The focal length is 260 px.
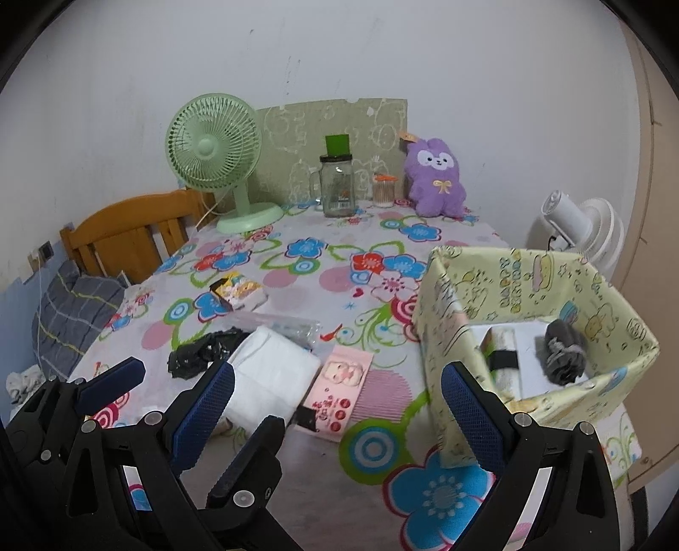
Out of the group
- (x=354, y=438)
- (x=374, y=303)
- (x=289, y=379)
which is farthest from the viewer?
(x=374, y=303)

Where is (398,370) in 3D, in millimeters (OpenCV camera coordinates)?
(56, 74, 229)

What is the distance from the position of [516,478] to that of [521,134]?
2.746ft

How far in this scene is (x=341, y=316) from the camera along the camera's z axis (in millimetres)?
297

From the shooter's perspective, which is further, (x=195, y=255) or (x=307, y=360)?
(x=195, y=255)

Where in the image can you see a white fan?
(577, 229)

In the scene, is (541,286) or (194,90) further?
(194,90)

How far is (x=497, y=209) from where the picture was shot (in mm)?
653

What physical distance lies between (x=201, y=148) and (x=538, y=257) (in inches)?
21.56

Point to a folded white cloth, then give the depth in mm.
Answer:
[270, 377], 199 mm

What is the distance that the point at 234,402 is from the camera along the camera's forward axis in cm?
17.8

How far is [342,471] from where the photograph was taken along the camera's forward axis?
0.512 ft

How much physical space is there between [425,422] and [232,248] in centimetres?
45.1

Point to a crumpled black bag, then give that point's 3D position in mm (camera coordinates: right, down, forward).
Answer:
(200, 354), at (-131, 61, 220)

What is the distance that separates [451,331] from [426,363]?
2.86 inches

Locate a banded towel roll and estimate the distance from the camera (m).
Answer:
(503, 360), 0.150 m

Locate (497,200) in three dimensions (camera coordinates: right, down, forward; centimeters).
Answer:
(47.6, -26.9, 63.9)

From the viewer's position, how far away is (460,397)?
9.0cm

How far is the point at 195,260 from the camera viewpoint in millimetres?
456

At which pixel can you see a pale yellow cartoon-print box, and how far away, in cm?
(522, 271), 20.7 cm

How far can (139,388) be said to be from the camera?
0.216 metres

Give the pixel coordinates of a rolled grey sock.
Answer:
(562, 354)

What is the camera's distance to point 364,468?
156 millimetres
